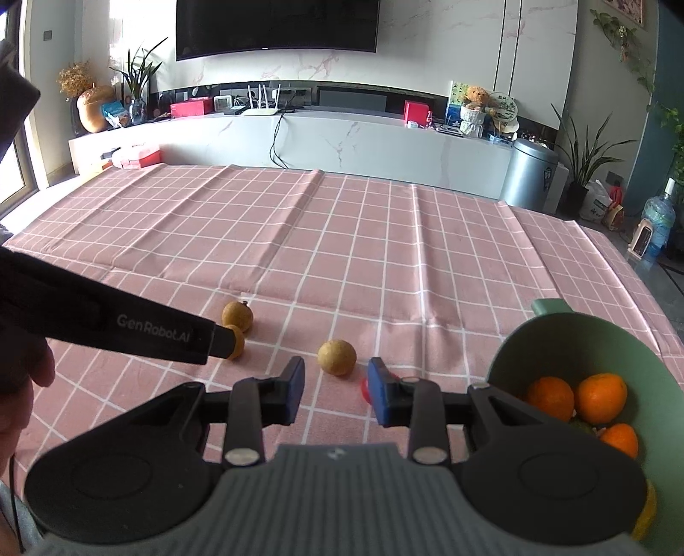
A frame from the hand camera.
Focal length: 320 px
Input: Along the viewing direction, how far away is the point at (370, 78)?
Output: Maybe 152.3 centimetres.
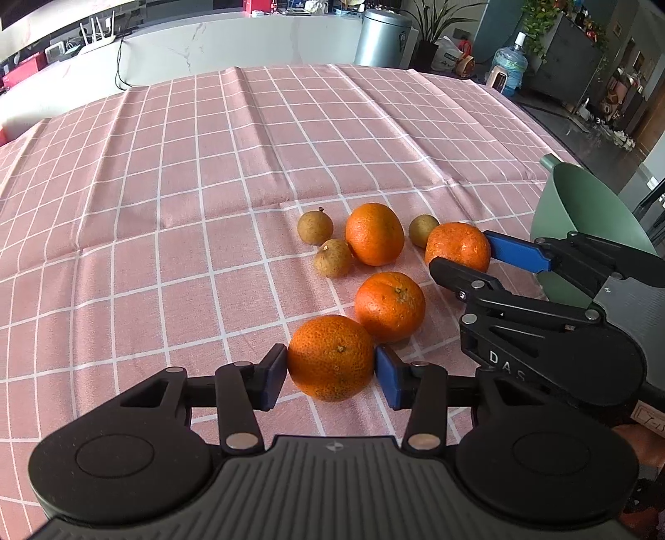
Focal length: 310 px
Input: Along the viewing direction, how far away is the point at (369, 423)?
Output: Maybe 16.5 centimetres.
